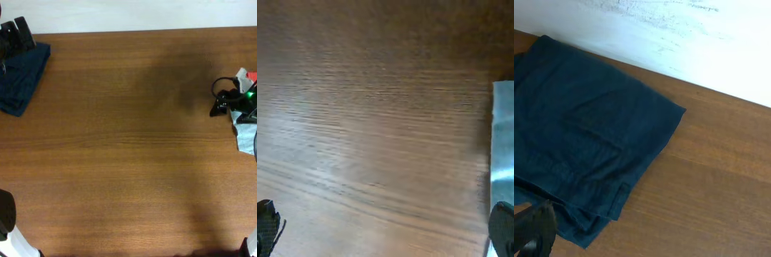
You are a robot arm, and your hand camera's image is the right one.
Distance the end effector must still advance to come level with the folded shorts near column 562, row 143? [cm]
22.2
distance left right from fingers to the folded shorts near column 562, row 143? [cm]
left by 15.6
